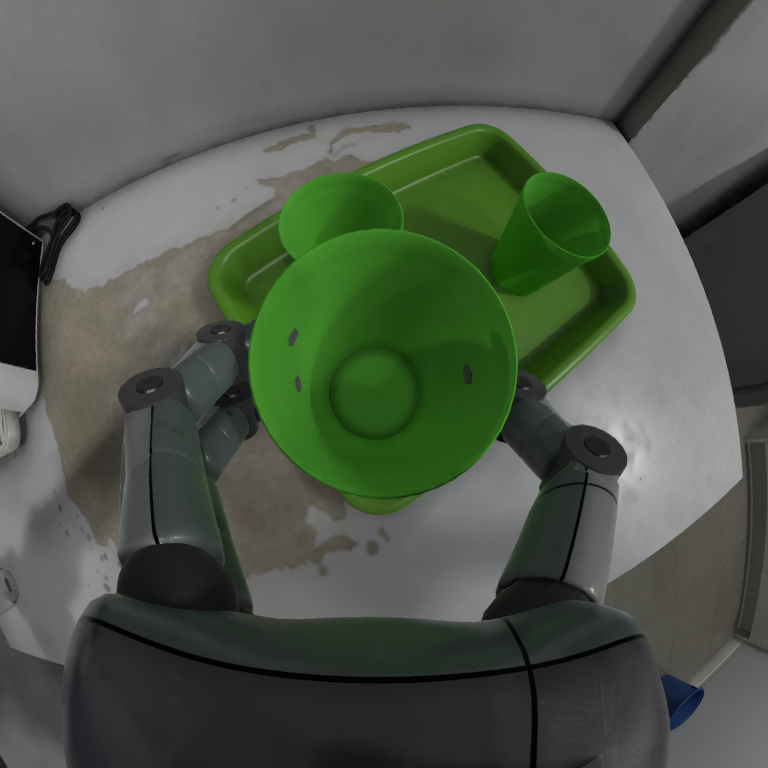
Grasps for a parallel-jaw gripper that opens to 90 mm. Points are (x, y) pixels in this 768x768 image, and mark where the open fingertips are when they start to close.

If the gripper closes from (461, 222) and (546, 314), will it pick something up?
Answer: No

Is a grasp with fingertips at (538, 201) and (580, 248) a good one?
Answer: No

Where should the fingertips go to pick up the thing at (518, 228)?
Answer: [[508, 194], [591, 272]]

